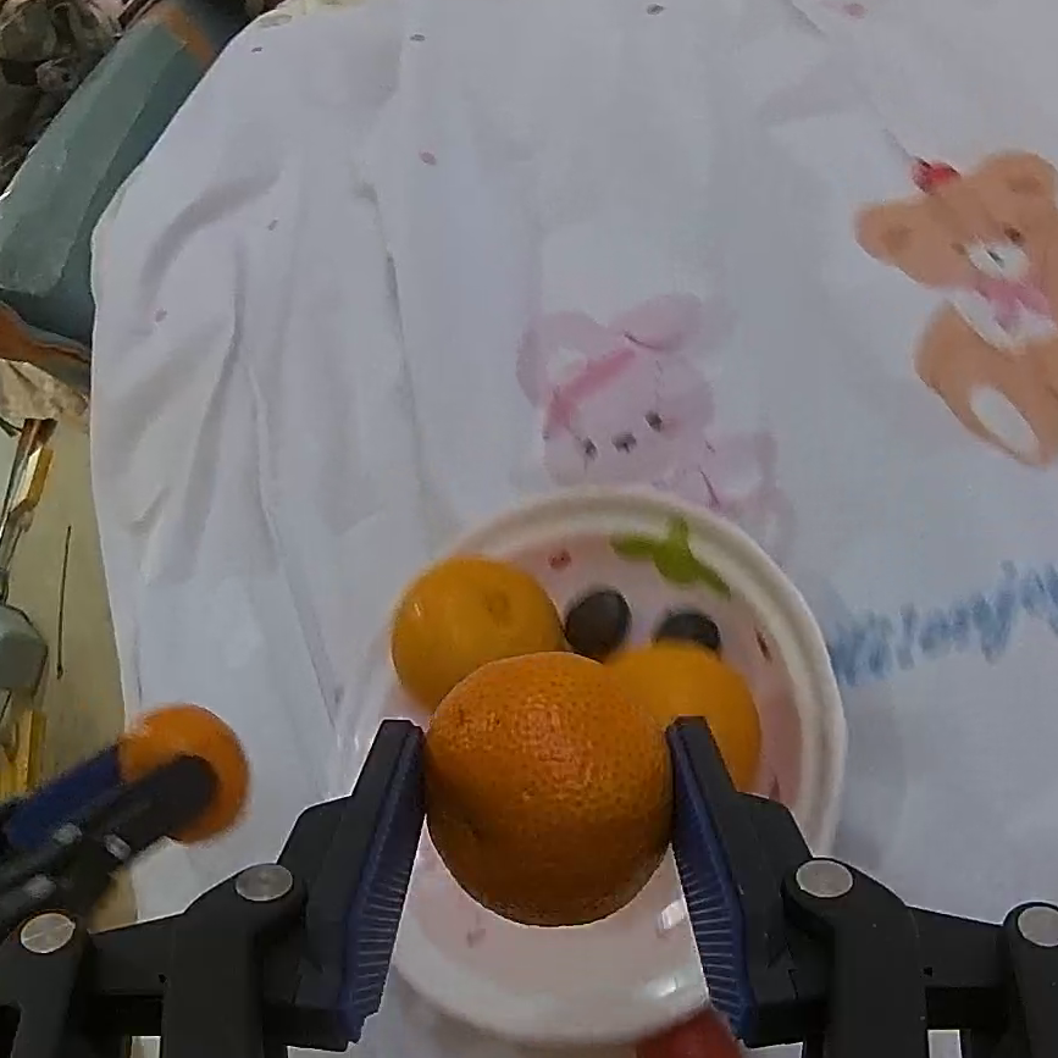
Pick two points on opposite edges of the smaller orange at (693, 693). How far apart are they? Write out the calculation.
True size ~ 4.8 cm
Endpoints: (635, 648), (760, 746)
Size in the image = sqrt((760 - 635)**2 + (746 - 648)**2) = 159 px
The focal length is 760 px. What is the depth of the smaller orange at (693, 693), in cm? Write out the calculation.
Distance = focal length * true size / size in the image = 760 * 4.8 / 159 = 22.9 cm
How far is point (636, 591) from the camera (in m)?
0.273
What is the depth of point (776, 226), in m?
0.284
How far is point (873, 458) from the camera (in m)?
0.234
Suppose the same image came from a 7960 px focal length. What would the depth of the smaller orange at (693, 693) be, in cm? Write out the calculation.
Distance = focal length * true size / size in the image = 7960 * 4.8 / 159 = 240.3 cm
